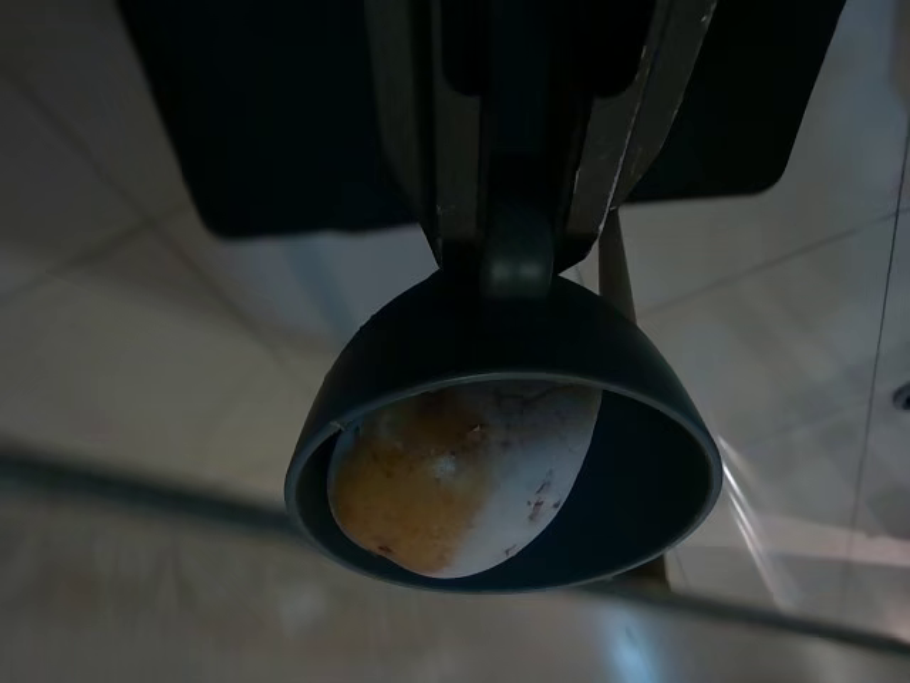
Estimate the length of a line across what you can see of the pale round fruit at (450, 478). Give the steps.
Physical size ≈ 5.4 cm
Endpoints: (329, 478), (575, 478)
Apparent size = 575 - 329 = 246 px
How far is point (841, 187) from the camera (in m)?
1.02
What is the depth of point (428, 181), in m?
0.07
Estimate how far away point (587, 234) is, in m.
0.08
